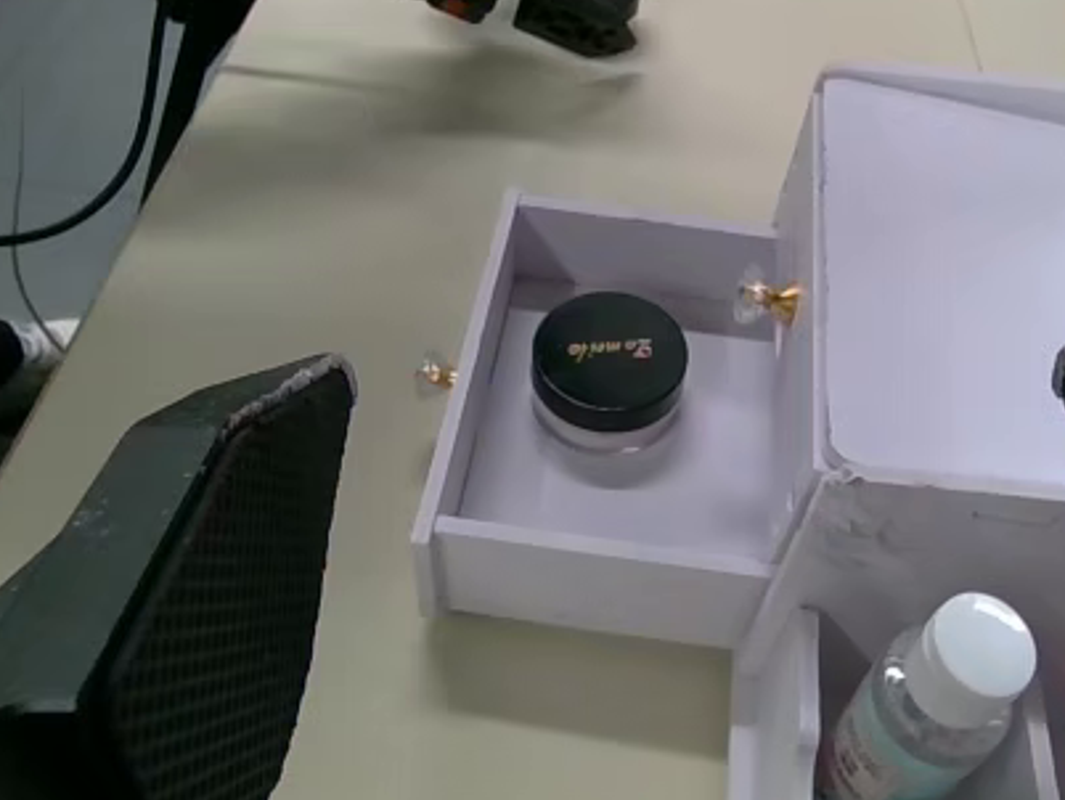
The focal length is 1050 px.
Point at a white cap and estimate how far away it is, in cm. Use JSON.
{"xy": [968, 668], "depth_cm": 21.0}
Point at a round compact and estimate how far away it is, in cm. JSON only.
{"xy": [608, 366], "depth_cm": 33.9}
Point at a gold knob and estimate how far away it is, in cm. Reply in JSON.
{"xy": [756, 298], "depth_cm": 29.8}
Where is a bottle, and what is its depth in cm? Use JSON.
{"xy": [925, 716], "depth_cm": 22.0}
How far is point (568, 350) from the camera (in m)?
0.34
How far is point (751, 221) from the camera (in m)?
0.45
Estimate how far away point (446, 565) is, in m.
0.29
